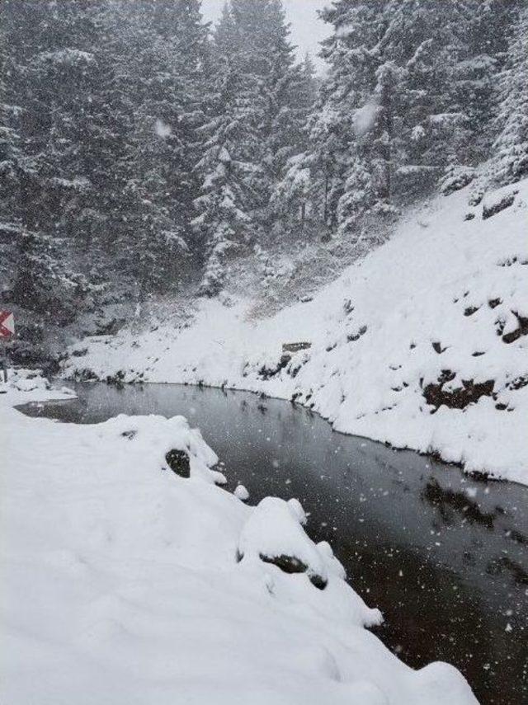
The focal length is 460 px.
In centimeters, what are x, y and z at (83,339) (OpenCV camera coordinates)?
(-1193, -87, 3025)

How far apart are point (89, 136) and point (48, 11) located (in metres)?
8.05

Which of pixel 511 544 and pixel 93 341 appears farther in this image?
pixel 93 341

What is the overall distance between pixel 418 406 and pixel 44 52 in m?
31.9

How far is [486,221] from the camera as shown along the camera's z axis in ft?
57.2

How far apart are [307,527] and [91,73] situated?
33.5 meters

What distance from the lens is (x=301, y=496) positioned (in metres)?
9.60

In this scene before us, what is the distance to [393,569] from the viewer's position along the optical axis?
689 centimetres

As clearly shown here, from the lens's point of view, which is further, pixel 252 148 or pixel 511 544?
pixel 252 148

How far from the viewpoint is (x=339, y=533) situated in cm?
801

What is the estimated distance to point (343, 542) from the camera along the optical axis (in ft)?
25.3

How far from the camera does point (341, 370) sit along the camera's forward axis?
16.5 meters

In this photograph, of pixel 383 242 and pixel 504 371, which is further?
pixel 383 242

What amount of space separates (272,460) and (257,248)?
22888 mm

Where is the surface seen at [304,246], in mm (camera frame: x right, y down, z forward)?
(2791, -7367, 31891)

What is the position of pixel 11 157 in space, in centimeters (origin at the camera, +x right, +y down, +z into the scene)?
(-1328, -1027, 2400)

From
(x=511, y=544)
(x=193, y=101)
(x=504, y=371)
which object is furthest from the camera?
(x=193, y=101)

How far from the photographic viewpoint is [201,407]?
18812mm

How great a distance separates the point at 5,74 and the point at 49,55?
3.16 m

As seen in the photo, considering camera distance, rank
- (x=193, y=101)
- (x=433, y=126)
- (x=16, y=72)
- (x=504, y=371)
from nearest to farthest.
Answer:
(x=504, y=371) < (x=433, y=126) < (x=16, y=72) < (x=193, y=101)

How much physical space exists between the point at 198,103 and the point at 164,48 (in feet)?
15.5

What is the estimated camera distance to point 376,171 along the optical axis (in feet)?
79.6

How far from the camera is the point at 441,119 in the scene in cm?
2300
